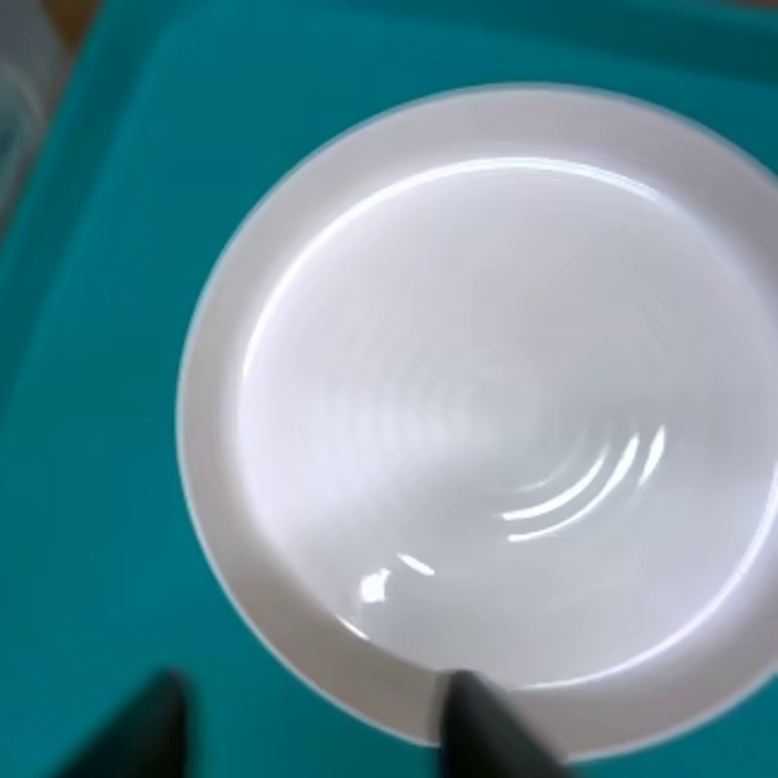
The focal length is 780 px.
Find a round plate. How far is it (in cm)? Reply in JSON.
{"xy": [535, 404], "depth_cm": 22.7}
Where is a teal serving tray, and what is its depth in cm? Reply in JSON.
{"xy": [41, 588], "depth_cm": 25.0}
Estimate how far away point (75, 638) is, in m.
0.245
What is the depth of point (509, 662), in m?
0.212
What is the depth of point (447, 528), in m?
0.225
